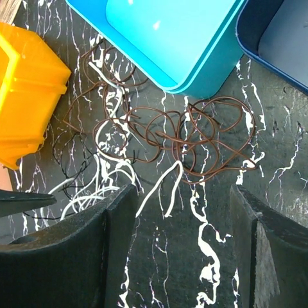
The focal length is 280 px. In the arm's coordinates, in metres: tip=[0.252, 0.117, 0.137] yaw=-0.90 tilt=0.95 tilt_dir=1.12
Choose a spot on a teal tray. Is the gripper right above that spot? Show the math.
Teal tray: at (167, 32)
Where the gripper would land: (256, 169)
Error right in the image ~ -0.094 m
Error up in the image ~ 0.140 m
Image right, in the arm's axes = (cos(yaw), sin(yaw)) = (cos(-0.90), sin(-0.90)) = (0.622, -0.783)
Image up, in the arm's axes = (-sin(yaw), cos(yaw)) = (0.783, 0.622)
Move = error right * image right + error up * image up = -0.094 * (0.622, -0.783) + 0.140 * (0.783, 0.622) = (0.051, 0.161) m
Target = tip + move = (0.252, 0.117) + (0.051, 0.161) = (0.303, 0.278) m
Length of the move = sqrt(0.051**2 + 0.161**2) = 0.169 m
Lined up (within 0.02 m)? 0.169 >= 0.02, so no
